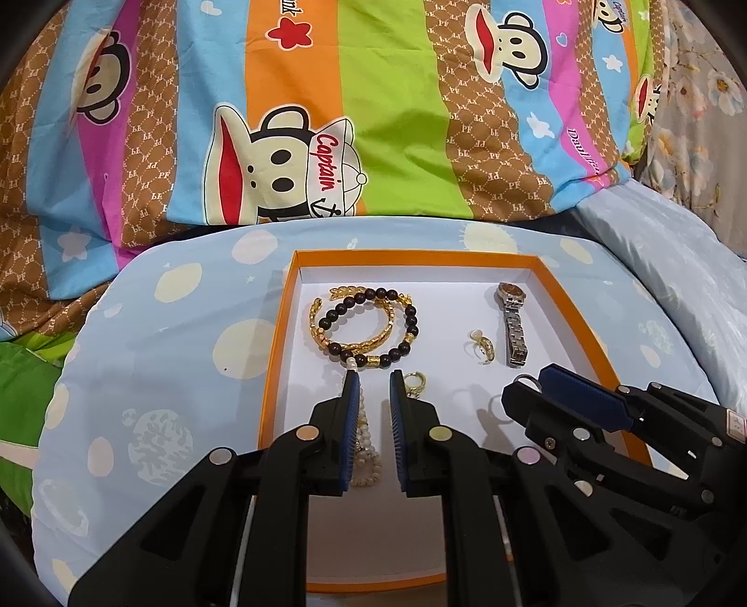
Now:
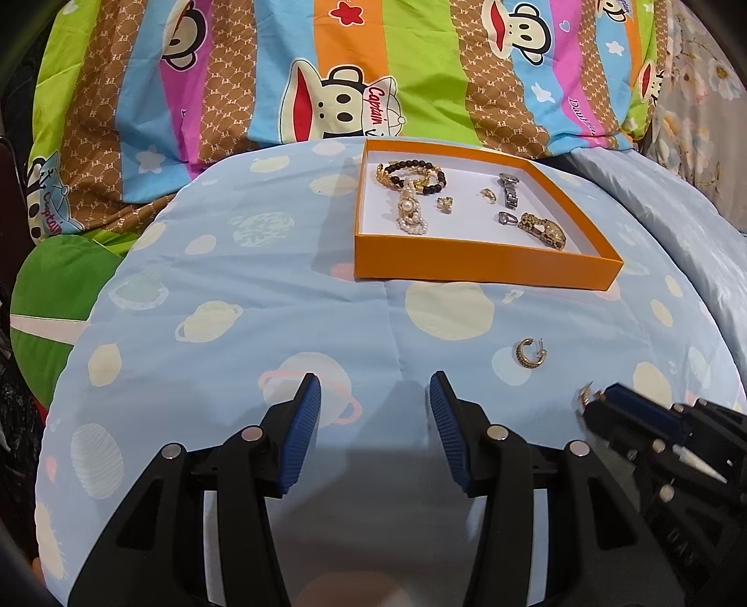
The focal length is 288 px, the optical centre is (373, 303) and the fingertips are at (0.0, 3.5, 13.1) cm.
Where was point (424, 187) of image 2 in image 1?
[381, 355]
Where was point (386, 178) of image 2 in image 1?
[322, 339]
